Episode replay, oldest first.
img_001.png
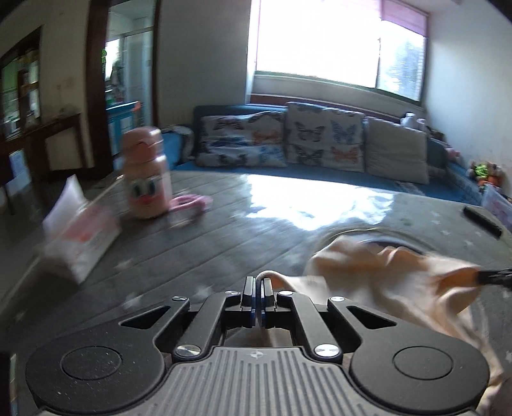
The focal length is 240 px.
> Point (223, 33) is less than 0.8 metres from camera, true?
No.
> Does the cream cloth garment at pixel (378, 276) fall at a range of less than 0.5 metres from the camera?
Yes.
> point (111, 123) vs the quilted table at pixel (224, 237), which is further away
Point (111, 123).
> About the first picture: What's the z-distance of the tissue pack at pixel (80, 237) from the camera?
Roughly 0.25 metres.
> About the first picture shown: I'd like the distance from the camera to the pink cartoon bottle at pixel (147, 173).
Roughly 0.34 metres.
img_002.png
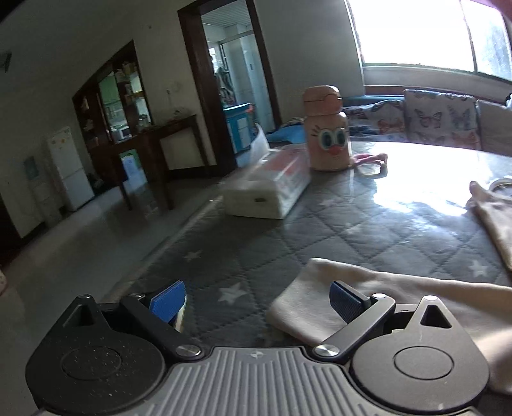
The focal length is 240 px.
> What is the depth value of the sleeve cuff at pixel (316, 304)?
Roughly 0.17 metres.
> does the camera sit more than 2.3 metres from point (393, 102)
No.
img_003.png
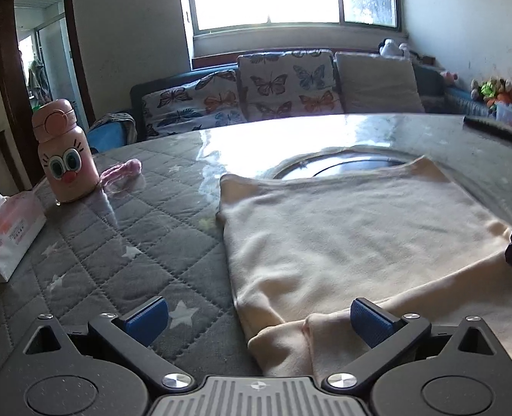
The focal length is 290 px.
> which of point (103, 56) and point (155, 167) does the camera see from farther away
Point (103, 56).
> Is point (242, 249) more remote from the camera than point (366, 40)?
No.
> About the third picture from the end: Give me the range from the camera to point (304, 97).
Roughly 2.16 metres.
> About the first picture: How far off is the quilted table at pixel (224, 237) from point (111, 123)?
Roughly 3.11 metres.
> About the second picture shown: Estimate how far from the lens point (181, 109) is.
Roughly 2.41 metres.
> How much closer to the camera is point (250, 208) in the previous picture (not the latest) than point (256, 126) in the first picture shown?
1.33 metres.
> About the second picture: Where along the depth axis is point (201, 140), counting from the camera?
Roughly 2.55 metres.
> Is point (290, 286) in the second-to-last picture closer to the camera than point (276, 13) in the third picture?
Yes.
